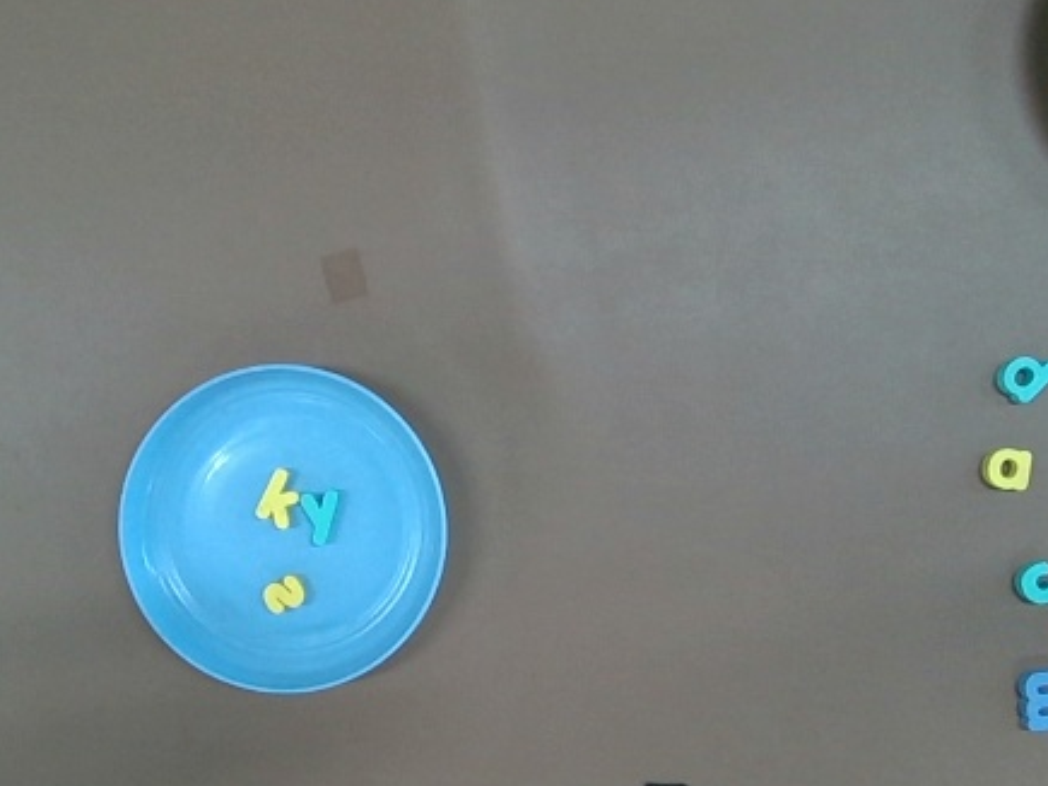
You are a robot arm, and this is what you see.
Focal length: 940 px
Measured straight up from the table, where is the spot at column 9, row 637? Approximately 0.0 centimetres.
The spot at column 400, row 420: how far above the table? Approximately 2.4 centimetres.
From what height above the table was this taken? Approximately 57.6 centimetres.
